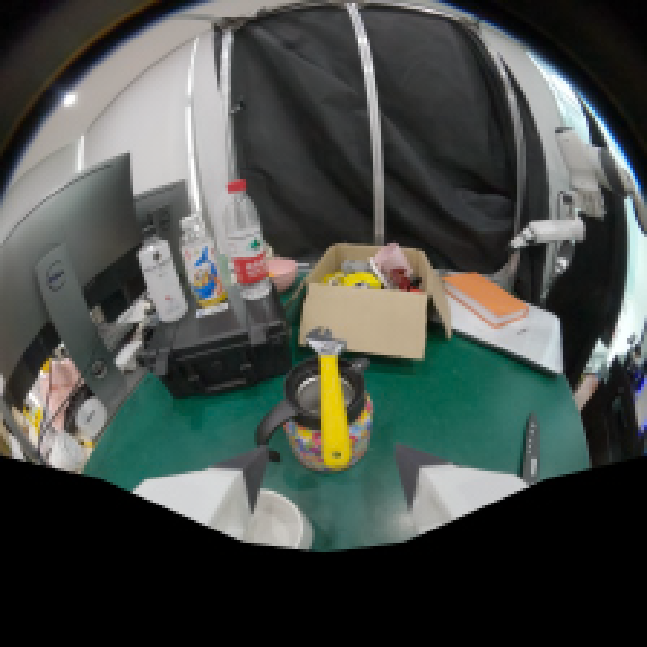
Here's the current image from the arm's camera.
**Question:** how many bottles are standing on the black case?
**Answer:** Three bottles

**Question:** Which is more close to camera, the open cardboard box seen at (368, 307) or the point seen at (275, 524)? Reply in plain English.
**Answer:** I'd say the point seen at (275, 524).

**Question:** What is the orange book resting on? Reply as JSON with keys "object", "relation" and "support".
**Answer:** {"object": "orange book", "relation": "on", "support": "closed silver laptop"}

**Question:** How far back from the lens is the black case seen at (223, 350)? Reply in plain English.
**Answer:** Looks like 38.7 cm.

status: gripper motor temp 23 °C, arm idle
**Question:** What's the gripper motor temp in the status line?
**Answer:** The gripper motor temperature is 23 °C.

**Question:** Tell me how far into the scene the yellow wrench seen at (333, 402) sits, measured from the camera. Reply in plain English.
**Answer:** That's 24.1 cm.

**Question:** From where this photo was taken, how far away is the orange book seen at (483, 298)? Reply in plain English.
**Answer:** The orange book seen at (483, 298) sits about 56.7 cm away.

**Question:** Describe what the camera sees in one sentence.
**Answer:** A green table holds an open cardboard box, a black case with bottles on top, a colorful pot with a yellow-handled wrench, and an orange book, with gripper fingers in the foreground.

